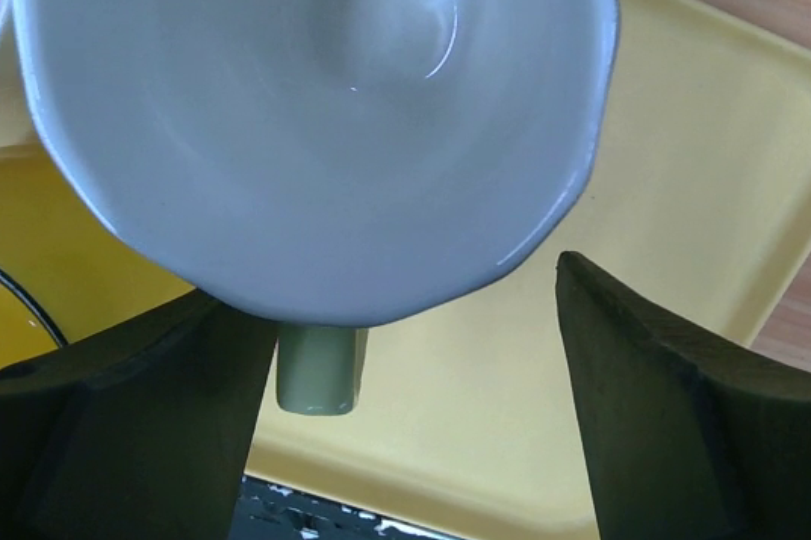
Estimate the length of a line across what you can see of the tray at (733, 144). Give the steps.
True size ~ 22.8 cm
Edges: (399, 516), (756, 29)
Apparent size = sqrt((756 - 399)**2 + (516 - 29)**2) = 604 px
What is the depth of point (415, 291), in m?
0.09
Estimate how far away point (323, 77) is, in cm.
12.3
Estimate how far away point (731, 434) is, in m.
0.06
